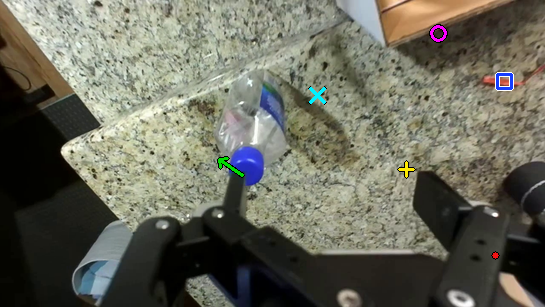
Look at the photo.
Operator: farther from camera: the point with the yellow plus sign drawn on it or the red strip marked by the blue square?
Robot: the point with the yellow plus sign drawn on it
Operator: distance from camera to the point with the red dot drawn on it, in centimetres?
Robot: approx. 8.6 centimeters
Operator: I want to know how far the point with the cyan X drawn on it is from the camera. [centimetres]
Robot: approx. 42.0 centimeters
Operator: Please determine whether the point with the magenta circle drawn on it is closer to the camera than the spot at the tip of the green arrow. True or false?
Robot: true
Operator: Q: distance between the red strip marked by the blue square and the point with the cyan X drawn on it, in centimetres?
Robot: approx. 24.4 centimeters
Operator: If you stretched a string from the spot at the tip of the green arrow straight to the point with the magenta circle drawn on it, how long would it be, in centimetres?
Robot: approx. 33.6 centimeters
